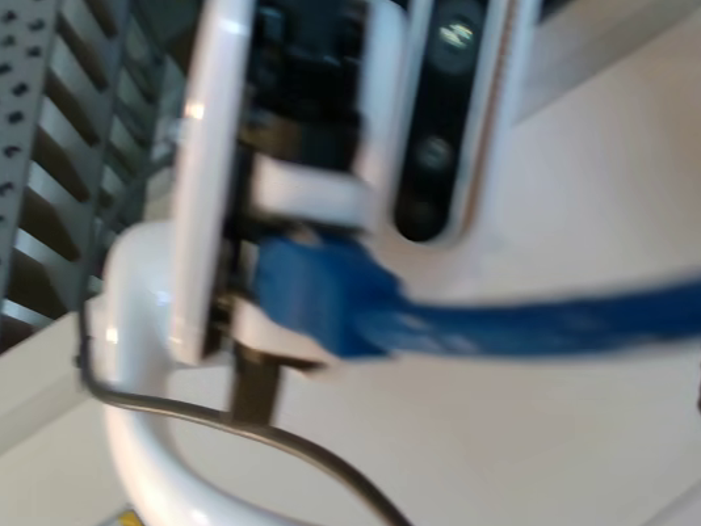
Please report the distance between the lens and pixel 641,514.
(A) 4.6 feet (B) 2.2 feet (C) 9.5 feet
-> A
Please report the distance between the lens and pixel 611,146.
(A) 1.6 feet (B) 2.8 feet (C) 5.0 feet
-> C
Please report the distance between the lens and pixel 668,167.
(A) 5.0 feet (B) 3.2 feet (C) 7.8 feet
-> A
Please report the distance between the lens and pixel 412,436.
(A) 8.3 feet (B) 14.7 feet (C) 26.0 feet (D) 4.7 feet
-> D
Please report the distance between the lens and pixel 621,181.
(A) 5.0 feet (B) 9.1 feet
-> A
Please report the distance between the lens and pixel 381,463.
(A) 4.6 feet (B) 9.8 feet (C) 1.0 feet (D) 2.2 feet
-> A
